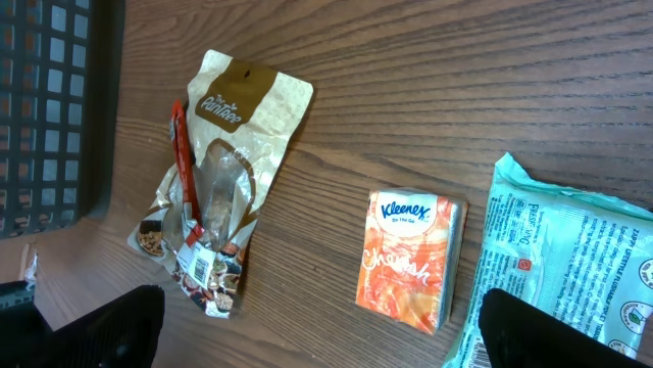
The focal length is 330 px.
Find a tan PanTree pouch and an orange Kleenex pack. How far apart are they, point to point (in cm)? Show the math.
Tan PanTree pouch: pixel (240, 112), depth ≈ 28.0 cm
Orange Kleenex pack: pixel (409, 255), depth ≈ 18.3 cm
Gap in the image plane ≈ 15.4 cm
Depth gap = 28.0 − 18.3 = 9.7 cm
Total distance = √(gap in the image plane² + depth gap²) = √(15.4² + 9.7²) = 18.2 cm
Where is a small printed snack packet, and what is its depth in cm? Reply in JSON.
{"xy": [199, 271], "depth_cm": 29.3}
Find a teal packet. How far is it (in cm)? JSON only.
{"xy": [571, 255], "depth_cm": 14.0}
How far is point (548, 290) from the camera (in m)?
0.148
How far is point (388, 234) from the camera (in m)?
0.189
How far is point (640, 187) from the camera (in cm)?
14.8
